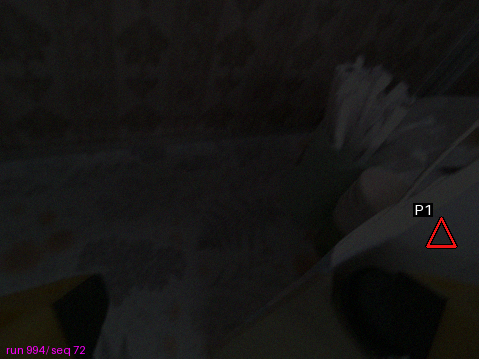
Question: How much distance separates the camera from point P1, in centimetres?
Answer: 28.1 centimetres

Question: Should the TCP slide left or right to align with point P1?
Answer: right

